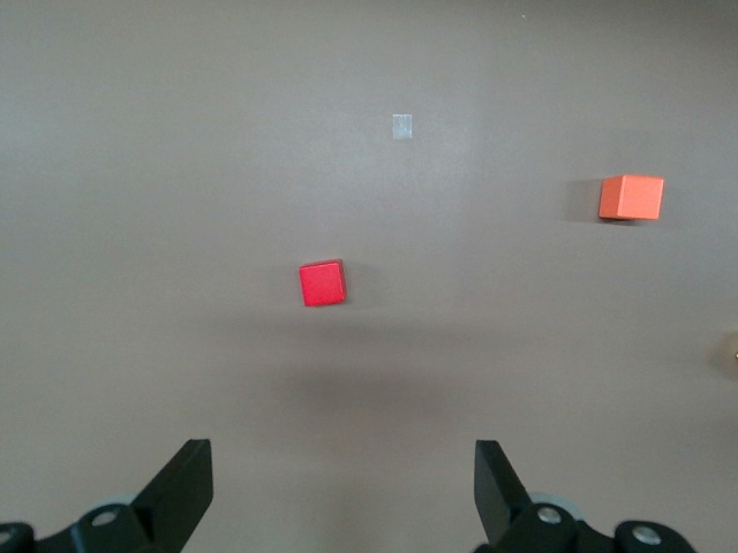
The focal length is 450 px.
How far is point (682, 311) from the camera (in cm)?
58.8
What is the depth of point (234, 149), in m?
0.565
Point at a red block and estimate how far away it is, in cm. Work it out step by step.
Pixel: (321, 282)
Edges: (299, 287), (345, 280)
Apparent size = √((345 − 299)² + (287 − 280)²) = 47 px
True size ≈ 5.6 cm
Depth = focal length × true size / apparent size = 450 × 5.6 / 47 = 53.6 cm
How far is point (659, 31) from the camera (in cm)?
54.0
